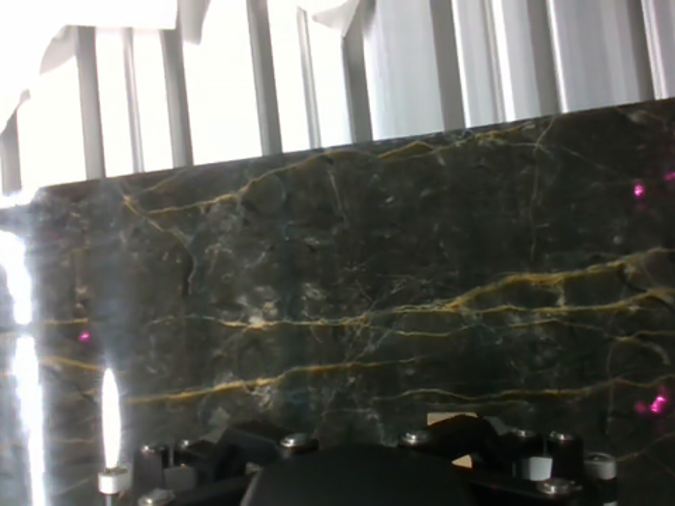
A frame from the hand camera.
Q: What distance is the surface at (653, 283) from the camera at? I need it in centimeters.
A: Approx. 25.0 cm
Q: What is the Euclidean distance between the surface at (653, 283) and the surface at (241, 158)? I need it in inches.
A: Approx. 7.0 in
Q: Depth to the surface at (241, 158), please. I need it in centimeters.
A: Approx. 27.8 cm
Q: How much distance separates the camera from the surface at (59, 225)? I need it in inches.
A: Approx. 11.3 in
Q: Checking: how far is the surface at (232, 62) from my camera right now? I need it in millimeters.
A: Approx. 281 mm
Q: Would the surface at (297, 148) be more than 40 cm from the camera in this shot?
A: No
